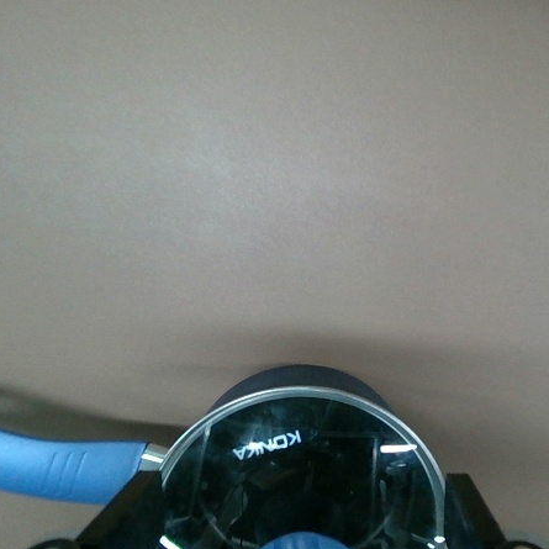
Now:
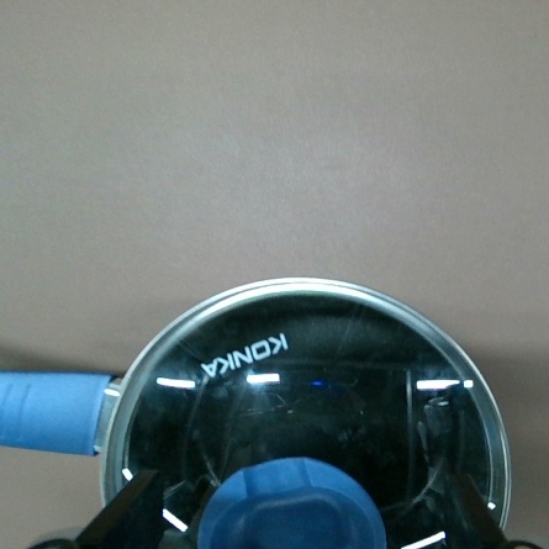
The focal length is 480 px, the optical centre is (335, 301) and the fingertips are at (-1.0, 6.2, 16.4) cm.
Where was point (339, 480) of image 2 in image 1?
out of view
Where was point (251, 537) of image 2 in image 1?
out of view
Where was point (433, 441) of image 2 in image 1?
[390, 495]
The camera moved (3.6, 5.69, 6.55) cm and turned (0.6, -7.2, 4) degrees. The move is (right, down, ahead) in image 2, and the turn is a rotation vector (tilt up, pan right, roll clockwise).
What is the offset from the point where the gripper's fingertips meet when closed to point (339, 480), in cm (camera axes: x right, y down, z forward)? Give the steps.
Same point in image 1: out of view, so can't triangulate
Depth: about 15.7 cm
Right of the camera = (x - centre x) * depth / focal length = (339 - 335) * 15.7 / 480 = 0.1 cm
Down from the camera = (y - centre y) * depth / focal length = (480 - 301) * 15.7 / 480 = 5.9 cm
Offset = (right, down, depth) - fingertips = (0.1, 5.9, 15.7) - (-1.0, 6.2, 16.4) = (1.1, -0.3, -0.7) cm
If I closed now, would that point be between the fingertips? yes
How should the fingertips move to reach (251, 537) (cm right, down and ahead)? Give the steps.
Same point in image 1: out of view, so can't triangulate
Depth: about 15.2 cm
Right of the camera = (x - centre x) * depth / focal length = (251 - 335) * 15.2 / 480 = -2.7 cm
Down from the camera = (y - centre y) * depth / focal length = (537 - 301) * 15.2 / 480 = 7.5 cm
Offset = (right, down, depth) - fingertips = (-2.7, 7.5, 15.2) - (-1.0, 6.2, 16.4) = (-1.7, 1.3, -1.2) cm
If I closed now, would that point be between the fingertips? maybe
